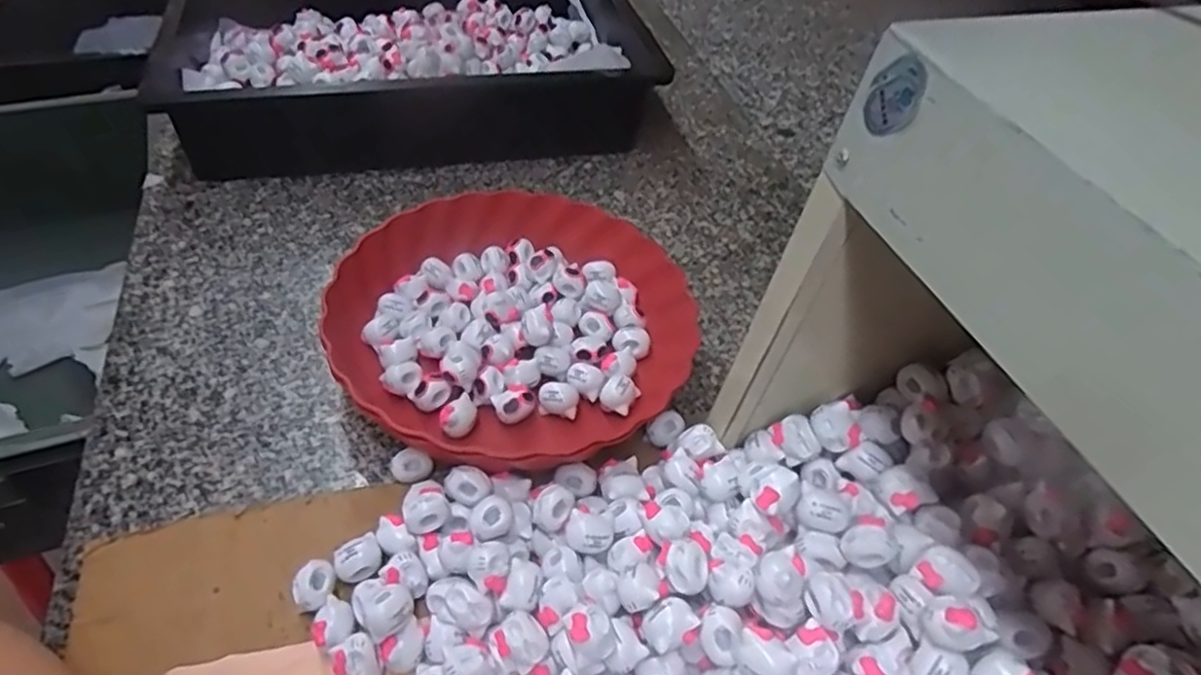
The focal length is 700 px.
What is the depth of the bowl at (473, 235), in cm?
48.7
